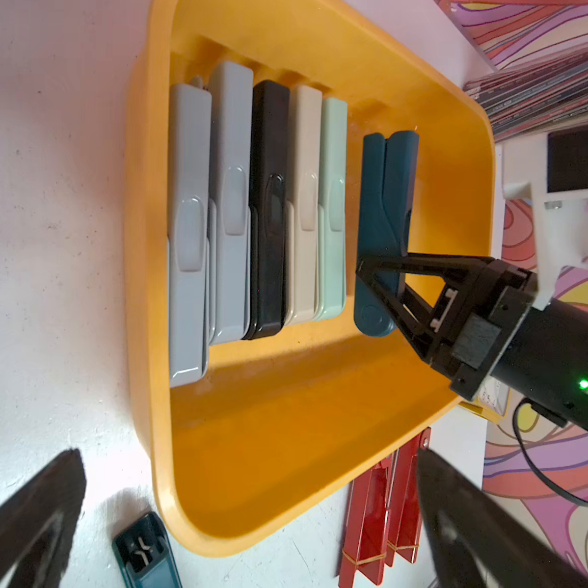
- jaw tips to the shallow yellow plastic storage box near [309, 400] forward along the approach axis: 5.3 inches
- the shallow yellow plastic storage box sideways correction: right 2.0 inches
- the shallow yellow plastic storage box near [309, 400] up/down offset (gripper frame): down 4.5 inches
